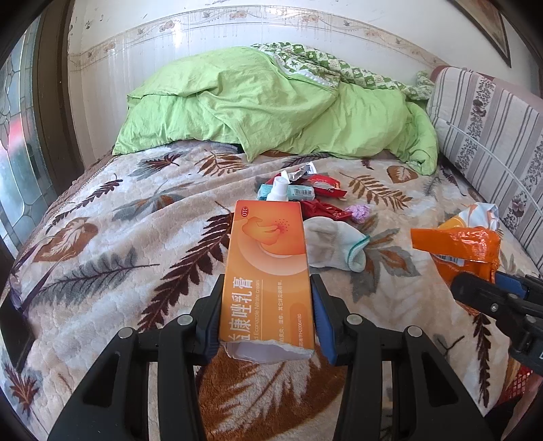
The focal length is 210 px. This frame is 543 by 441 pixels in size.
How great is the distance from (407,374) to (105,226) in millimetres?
382

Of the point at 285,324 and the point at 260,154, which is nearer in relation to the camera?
the point at 285,324

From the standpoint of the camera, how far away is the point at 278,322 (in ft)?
0.294

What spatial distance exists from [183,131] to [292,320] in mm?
519

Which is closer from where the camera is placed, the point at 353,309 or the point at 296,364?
the point at 296,364

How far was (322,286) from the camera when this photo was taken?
0.102 m

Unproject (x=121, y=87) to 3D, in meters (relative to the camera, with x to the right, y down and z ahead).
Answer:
(-0.665, -0.620, 0.594)

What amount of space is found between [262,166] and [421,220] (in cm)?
33.5

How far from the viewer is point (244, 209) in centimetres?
14.0

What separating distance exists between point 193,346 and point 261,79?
0.572 metres

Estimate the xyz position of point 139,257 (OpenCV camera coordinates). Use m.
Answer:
(-0.163, 0.039, 0.223)

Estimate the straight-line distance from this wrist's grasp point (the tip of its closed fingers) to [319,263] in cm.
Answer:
10.9

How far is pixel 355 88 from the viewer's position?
22.48 inches

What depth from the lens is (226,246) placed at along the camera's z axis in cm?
24.7

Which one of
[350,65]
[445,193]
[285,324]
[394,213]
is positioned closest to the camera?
[285,324]

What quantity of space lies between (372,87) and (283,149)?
0.479 m

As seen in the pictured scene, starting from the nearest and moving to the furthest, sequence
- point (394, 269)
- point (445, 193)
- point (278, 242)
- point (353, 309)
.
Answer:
point (278, 242) → point (353, 309) → point (394, 269) → point (445, 193)

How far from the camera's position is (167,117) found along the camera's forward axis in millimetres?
456

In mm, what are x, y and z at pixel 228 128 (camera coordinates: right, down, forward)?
(-99, -235, 455)

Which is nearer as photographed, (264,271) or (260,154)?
(264,271)

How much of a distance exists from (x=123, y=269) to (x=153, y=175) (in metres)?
0.274

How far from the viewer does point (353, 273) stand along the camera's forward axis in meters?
0.227

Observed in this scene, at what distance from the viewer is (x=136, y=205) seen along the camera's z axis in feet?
0.982

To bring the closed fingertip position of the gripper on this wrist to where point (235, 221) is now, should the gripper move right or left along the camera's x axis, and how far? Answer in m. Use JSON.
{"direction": "left", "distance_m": 0.022}

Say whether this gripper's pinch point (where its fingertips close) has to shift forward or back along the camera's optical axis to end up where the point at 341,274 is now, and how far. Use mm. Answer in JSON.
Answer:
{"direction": "forward", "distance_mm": 95}

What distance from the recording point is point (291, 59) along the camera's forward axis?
509 mm

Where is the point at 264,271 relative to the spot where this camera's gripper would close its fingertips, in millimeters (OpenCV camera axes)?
(-3, -11, -22)
